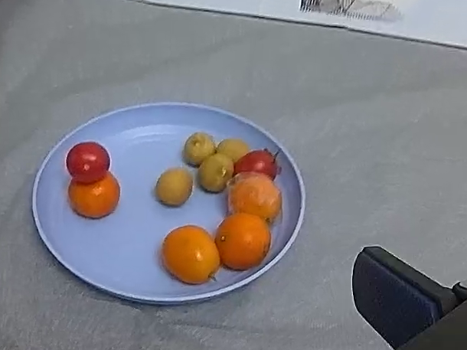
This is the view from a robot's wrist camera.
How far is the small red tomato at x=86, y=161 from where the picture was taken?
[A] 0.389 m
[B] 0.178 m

[A] 0.389 m

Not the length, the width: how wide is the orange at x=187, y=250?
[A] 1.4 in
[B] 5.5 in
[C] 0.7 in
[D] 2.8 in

[A] 1.4 in

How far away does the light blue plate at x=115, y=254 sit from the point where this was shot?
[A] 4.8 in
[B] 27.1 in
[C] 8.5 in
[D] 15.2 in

[D] 15.2 in

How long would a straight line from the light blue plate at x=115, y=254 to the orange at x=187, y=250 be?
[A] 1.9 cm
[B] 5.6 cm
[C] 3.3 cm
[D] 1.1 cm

[B] 5.6 cm

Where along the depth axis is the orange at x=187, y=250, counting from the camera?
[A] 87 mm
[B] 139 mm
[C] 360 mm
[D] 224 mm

[C] 360 mm

